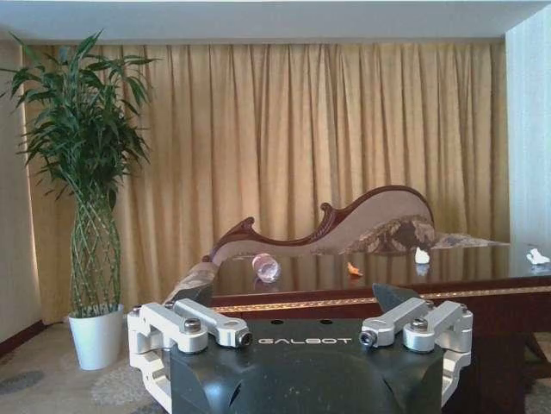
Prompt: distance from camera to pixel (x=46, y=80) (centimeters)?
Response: approx. 205 cm

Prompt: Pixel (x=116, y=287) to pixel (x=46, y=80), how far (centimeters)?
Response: approx. 135 cm

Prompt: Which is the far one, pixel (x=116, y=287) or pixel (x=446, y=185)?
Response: pixel (x=446, y=185)

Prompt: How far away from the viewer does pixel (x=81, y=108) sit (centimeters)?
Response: approx. 208 cm

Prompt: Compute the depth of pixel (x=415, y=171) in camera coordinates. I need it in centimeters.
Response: approx. 309 cm

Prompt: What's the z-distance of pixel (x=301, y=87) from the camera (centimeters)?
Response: approx. 298 cm

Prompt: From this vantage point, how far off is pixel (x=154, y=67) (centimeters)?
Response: approx. 285 cm

